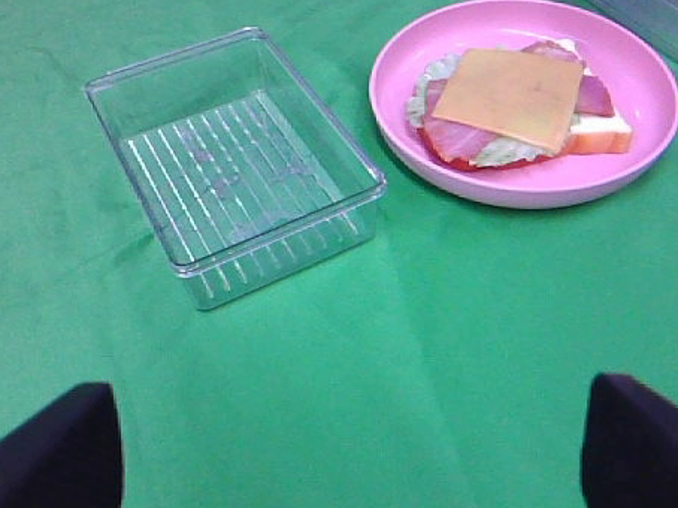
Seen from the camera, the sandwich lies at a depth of 49.6 cm.
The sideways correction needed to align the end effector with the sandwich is 11.2 cm right.
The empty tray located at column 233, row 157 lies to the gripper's left.
